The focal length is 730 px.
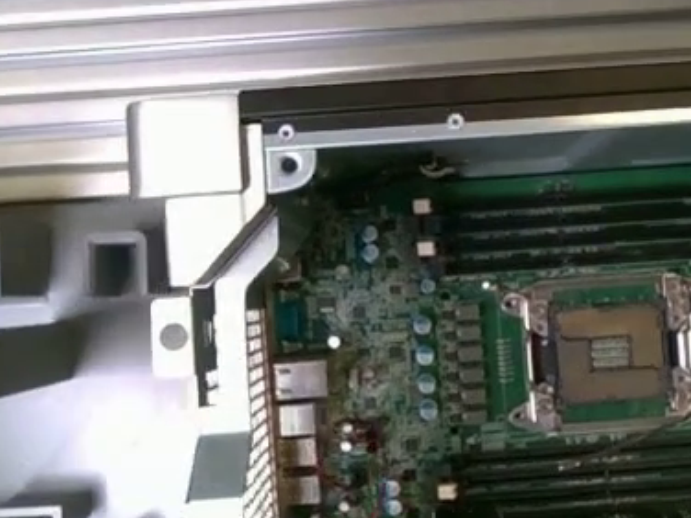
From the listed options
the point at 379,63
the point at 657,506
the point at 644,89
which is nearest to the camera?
the point at 644,89

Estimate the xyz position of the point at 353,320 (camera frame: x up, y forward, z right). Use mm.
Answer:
(-31, 362, 5)

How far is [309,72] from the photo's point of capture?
0.388 m

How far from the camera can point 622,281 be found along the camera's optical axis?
351mm

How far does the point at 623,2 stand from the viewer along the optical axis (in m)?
0.378

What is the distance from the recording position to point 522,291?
35.3cm

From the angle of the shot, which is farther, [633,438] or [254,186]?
[633,438]

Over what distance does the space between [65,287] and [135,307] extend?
39 mm

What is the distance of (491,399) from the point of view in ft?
1.163

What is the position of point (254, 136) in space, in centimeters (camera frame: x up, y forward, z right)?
(3.6, 21.6, -2.6)

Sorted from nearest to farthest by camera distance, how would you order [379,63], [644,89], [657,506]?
1. [644,89]
2. [657,506]
3. [379,63]

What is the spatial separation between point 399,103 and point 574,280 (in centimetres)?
18.1

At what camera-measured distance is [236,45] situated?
392mm

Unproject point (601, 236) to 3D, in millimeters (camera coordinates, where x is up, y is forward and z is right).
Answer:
(12, 352, 128)

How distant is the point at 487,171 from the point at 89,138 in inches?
8.35

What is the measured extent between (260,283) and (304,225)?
64 mm

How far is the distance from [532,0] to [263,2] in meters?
0.144

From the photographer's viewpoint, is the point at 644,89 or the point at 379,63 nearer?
the point at 644,89

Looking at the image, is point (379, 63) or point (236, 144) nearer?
point (236, 144)

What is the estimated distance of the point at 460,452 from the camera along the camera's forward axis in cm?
35.4

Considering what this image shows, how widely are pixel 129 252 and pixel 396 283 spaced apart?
0.132m

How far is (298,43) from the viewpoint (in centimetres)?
38.9

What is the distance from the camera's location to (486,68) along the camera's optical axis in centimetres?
38.2
